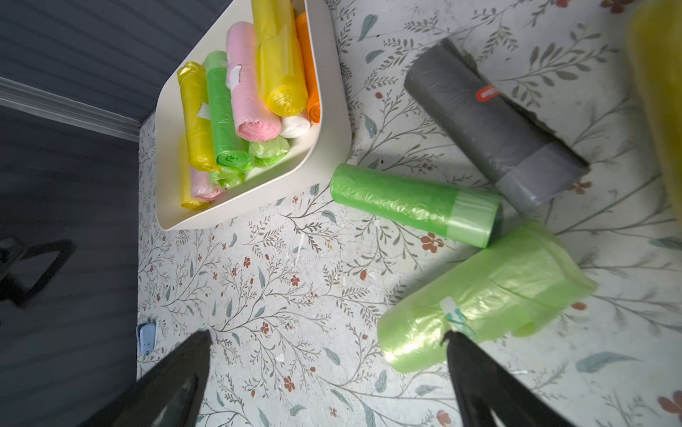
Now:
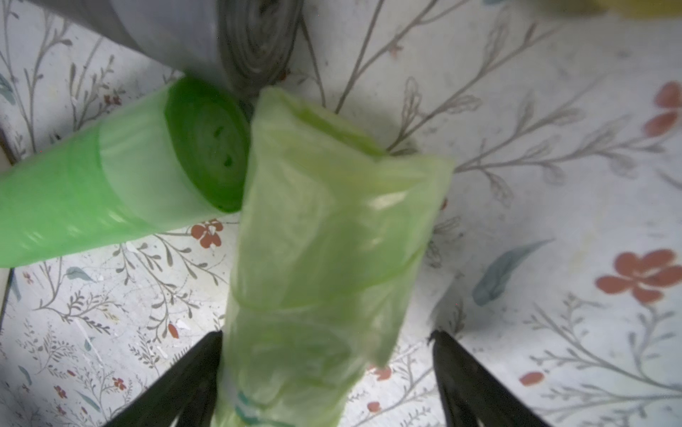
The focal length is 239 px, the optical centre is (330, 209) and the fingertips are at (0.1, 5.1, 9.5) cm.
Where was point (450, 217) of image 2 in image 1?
[583, 316]
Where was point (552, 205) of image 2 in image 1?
[648, 343]
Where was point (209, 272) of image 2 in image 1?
[415, 261]
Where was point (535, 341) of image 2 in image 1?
[604, 412]
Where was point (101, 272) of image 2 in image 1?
[345, 223]
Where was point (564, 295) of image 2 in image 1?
[635, 395]
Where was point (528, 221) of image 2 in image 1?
[630, 344]
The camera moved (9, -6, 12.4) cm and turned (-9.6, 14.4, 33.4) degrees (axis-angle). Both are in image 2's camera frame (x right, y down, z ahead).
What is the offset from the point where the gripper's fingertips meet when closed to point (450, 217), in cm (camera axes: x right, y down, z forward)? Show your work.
Same point in image 1: (583, 316)
Lens distortion: small, but non-square pixels can throw off triangulation
Depth: about 8.5 cm
Right of the camera = (x - centre x) * depth / focal length = (450 - 330) * 8.5 / 239 = 4.3 cm
Down from the camera = (y - centre y) * depth / focal length = (217 - 209) * 8.5 / 239 = 0.3 cm
Offset = (right, down, depth) - fingertips = (4.3, 0.3, 8.5) - (0.1, 5.1, 9.5) = (4.2, -4.8, -1.0) cm
Is that point where the fingertips would close? no
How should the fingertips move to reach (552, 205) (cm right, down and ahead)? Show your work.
Same point in image 1: (648, 343)
Lens distortion: small, but non-square pixels can throw off triangulation
Depth: about 7.6 cm
Right of the camera = (x - centre x) * depth / focal length = (552 - 330) * 7.6 / 239 = 7.1 cm
Down from the camera = (y - centre y) * depth / focal length = (205 - 209) * 7.6 / 239 = -0.1 cm
Offset = (right, down, depth) - fingertips = (7.1, -0.1, 7.6) - (0.1, 5.1, 9.5) = (7.0, -5.2, -1.9) cm
Is that point where the fingertips would close? no
